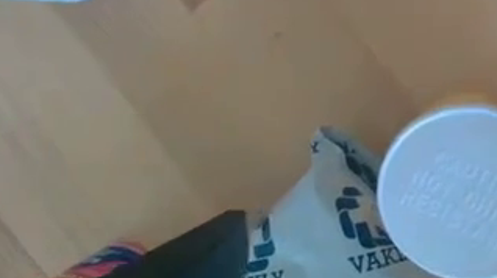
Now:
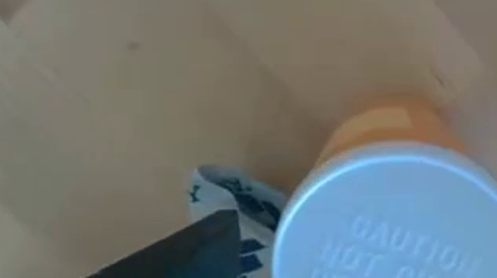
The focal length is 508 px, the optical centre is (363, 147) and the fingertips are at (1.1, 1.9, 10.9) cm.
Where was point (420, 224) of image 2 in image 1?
[486, 162]
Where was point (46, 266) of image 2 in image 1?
[187, 199]
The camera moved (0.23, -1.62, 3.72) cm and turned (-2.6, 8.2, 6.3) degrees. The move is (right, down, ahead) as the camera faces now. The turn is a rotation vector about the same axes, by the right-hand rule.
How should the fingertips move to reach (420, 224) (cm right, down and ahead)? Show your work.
Same point in image 1: (486, 162)
Lens distortion: small
Corrected for the turn = (486, 162) rotated by (2.6, -8.2, -6.3) degrees = (411, 130)
Parallax in y = 130 − 224 = -94 px
Pixels from centre = 130 − 147 = -17 px
Depth = (focal length × move down − pixels from centre × move ahead) / parallax = (508 × (-1.62) − (-17) × 3.72) / (-94) = (-822.96 − (-63.24)) / (-94) = -759.72 / (-94) = 8.1 cm
Right of the camera = (x − centre x) × depth / focal length = (420 − 363) × 8.1 / 508 = 0.9 cm
Down from the camera = (y − centre y) × depth / focal length = (224 − 147) × 8.1 / 508 = 1.2 cm
From the fingertips = (right, down, depth) − fingertips = (0.9, 1.2, 8.1) − (1.1, 1.9, 10.9) = (-0.2, -0.7, -2.8) cm
Between the fingers? maybe
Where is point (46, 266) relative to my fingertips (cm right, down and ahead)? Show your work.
Same point in image 1: (187, 199)
Lens distortion: small
Corrected for the turn = (187, 199) rotated by (2.6, -8.2, -6.3) degrees = (108, 203)
Parallax in y = 203 − 266 = -63 px
Pixels from centre = 203 − 147 = 56 px
Depth = (focal length × move down − pixels from centre × move ahead) / parallax = (508 × (-1.62) − 56 × 3.72) / (-63) = (-822.96 − 208.32) / (-63) = -1031.28 / (-63) = 16.4 cm
Right of the camera ≈ -10.4 cm
Down from the camera ≈ 3.9 cm
From the fingertips = (right, down, depth) − fingertips = (-10.4, 3.9, 16.4) − (1.1, 1.9, 10.9) = (-11.5, 2.0, 5.5) cm
Between the fingers? no
